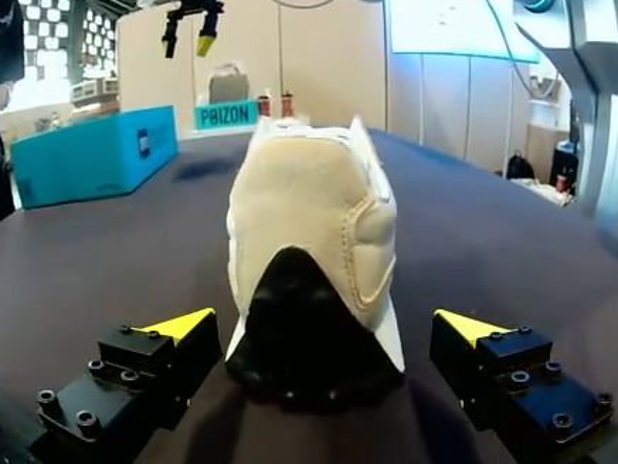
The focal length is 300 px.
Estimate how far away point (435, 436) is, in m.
0.098
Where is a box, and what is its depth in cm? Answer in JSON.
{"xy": [99, 158], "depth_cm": 40.0}
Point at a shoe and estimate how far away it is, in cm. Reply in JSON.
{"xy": [311, 193], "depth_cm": 10.1}
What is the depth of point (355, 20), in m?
1.995
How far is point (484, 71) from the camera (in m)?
2.257
